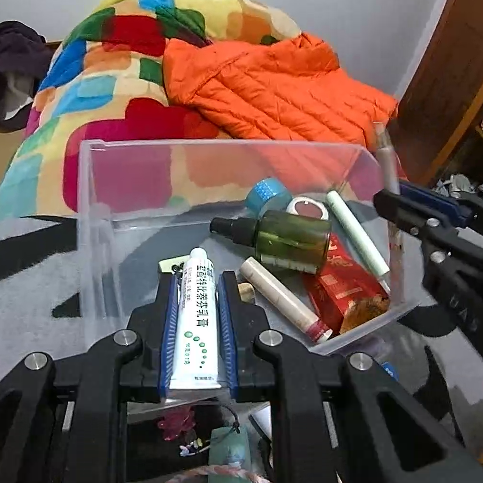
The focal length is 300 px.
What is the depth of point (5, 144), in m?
0.629
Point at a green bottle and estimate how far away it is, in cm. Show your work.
Position in the image: (285, 240)
Opposite edges: (263, 262), (274, 210)
Span in the image = √((274 − 263)² + (262 − 210)²) = 53 px
True span ≈ 3.9 cm
Distance from the camera = focal length × true span / span in the image = 300 × 3.9 / 53 = 22.1 cm
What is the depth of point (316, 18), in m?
1.446
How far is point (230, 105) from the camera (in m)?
0.474
